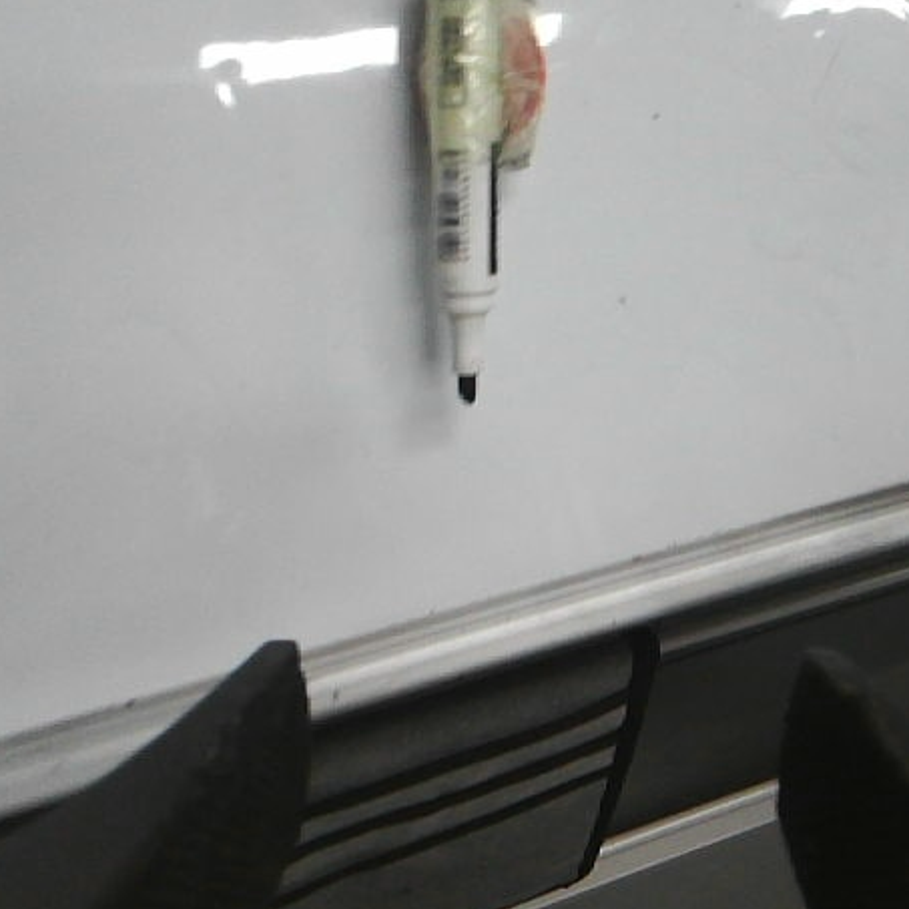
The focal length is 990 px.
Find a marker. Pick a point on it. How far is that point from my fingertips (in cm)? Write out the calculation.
Where the fingertips would meet: pixel (549, 714), depth ≈ 11.6 cm
Marker: pixel (464, 43), depth ≈ 20.7 cm
Ahead = object depth - fingertip depth = 20.7 - 11.6 = 9.1 cm
Right of the fingertips ≈ -1.8 cm
Down from the fingertips ≈ -11.4 cm
Total distance = √(ahead² + right² + down²) = √(9.1² + (-1.8)² + (-11.4)²) = 14.7 cm
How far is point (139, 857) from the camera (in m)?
0.070
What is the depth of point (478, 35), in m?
0.207
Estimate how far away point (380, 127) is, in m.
0.228
